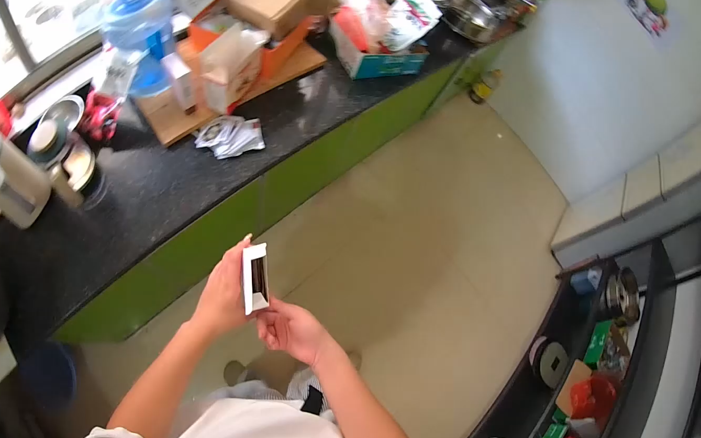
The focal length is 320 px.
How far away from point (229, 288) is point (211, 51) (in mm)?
554

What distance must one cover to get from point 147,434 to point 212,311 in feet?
0.670

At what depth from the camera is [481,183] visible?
6.420 ft

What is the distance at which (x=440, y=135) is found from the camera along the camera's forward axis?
2.049 m

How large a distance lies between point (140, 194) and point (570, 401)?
169.9 cm

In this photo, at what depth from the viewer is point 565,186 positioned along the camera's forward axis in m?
2.132

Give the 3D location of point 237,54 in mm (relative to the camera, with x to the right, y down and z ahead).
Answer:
(-264, -394, 661)

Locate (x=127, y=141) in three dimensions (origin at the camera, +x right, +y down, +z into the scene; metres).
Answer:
(-0.599, -0.212, 0.700)

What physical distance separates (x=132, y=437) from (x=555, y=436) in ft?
4.686

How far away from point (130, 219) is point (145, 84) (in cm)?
40.3

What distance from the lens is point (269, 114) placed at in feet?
2.716

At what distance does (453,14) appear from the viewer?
50.30 inches

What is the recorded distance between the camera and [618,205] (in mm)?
1585

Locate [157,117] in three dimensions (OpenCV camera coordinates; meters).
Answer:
(-0.503, -0.269, 0.703)

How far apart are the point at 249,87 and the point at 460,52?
1.203m

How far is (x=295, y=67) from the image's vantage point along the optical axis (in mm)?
896

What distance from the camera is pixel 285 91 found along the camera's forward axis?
0.899 meters

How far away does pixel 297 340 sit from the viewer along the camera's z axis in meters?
0.446
